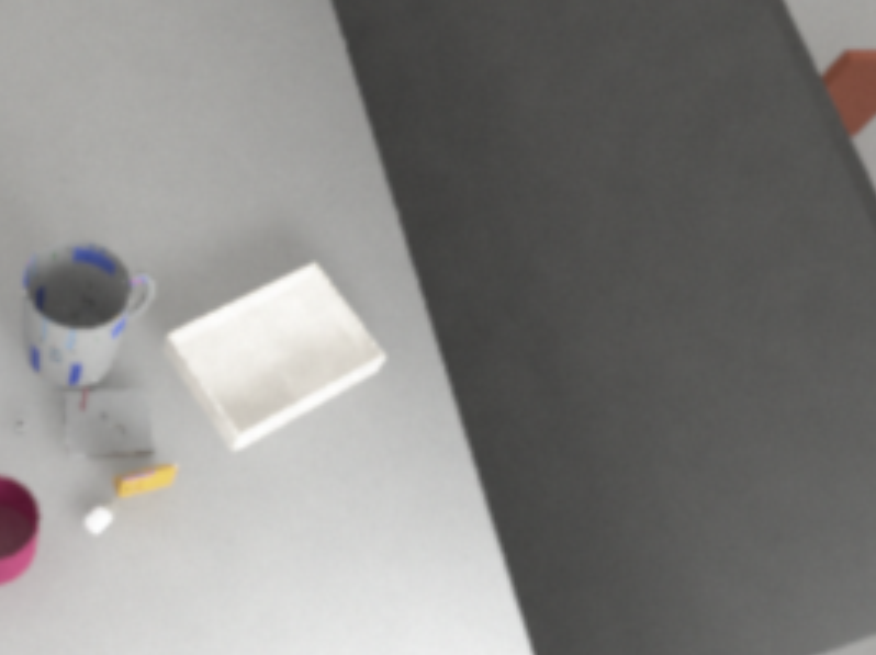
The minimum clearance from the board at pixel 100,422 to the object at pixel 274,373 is 4 cm.
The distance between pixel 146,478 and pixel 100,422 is 8 cm.
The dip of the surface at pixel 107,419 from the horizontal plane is 4°.
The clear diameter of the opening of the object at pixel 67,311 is 10 cm.
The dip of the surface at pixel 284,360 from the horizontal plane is 0°.
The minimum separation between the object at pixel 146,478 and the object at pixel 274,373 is 7 cm.
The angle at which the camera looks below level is 54°.
